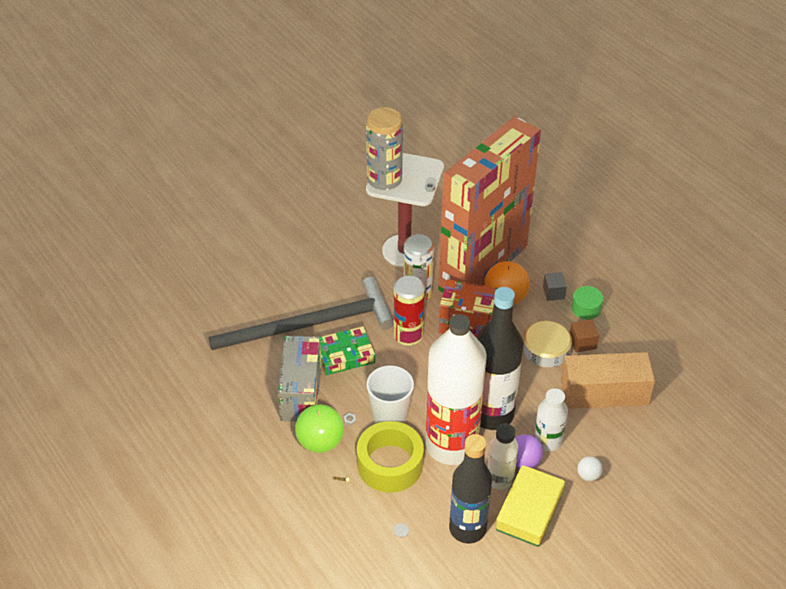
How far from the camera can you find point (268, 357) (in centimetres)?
220.4

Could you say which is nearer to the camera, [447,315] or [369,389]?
[369,389]

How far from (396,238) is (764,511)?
844 mm

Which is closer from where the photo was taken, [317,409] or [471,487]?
[471,487]

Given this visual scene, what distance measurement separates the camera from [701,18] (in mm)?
2885

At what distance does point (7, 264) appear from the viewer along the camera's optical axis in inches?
92.62

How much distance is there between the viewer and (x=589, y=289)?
7.447 ft

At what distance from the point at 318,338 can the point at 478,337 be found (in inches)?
11.89

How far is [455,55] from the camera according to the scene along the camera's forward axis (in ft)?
9.142

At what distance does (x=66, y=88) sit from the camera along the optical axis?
2704 mm

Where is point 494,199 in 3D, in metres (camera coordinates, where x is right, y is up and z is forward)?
(0.177, 0.166, 2.163)

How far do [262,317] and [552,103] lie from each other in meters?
0.841

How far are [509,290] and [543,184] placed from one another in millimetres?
648

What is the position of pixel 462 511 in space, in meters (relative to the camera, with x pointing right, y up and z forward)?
(0.105, -0.330, 1.890)

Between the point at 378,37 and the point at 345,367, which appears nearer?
the point at 345,367

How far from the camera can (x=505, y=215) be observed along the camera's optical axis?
223.3 cm

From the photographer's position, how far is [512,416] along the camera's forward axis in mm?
2100
